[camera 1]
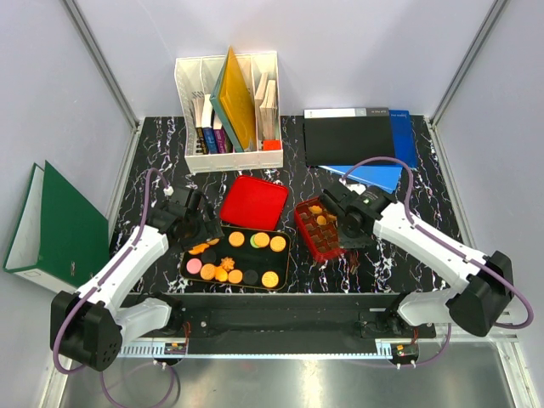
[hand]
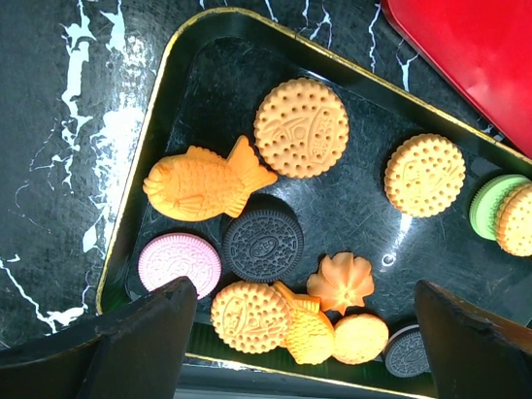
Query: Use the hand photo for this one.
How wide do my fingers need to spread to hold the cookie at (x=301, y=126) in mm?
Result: 48 millimetres.
